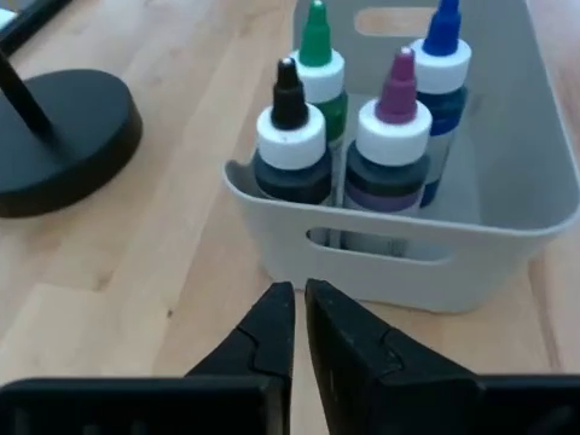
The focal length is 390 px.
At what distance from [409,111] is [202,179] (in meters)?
0.17

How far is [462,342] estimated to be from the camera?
195 mm

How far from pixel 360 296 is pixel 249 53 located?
274 mm

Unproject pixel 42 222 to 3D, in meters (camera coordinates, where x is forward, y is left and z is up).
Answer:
(0.255, 0.169, -0.004)

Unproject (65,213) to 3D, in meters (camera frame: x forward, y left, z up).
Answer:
(0.259, 0.156, 0.003)

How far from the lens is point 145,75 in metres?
0.36

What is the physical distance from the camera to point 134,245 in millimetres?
239

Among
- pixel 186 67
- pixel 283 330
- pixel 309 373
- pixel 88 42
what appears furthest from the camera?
pixel 88 42

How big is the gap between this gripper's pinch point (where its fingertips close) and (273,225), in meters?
0.06

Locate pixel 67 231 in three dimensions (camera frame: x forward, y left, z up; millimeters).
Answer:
(249, 149, -9)

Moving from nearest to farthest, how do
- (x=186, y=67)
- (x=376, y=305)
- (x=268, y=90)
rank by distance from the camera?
(x=376, y=305), (x=268, y=90), (x=186, y=67)

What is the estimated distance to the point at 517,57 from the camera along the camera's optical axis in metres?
0.22

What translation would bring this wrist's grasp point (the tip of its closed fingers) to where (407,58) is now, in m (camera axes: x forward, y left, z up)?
(0.026, -0.038, 0.074)

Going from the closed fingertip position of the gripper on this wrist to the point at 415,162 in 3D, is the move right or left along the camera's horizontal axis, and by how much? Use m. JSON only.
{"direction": "right", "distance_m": 0.048}

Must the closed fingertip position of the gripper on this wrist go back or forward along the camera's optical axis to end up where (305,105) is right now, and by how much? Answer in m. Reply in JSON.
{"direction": "forward", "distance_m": 0.037}

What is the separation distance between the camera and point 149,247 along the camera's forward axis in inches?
9.39

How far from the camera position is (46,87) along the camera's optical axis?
31.2 centimetres

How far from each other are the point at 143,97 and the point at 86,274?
0.18 m

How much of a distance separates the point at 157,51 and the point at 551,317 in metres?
0.39

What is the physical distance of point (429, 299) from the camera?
19.1 cm

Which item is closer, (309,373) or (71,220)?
(309,373)

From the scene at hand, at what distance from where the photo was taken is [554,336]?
0.641 feet

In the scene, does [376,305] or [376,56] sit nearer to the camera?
[376,305]

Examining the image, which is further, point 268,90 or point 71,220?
point 268,90

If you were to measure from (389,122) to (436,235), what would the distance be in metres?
0.04

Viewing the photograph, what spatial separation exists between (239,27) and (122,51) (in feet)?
0.41

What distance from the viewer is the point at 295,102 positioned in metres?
0.14
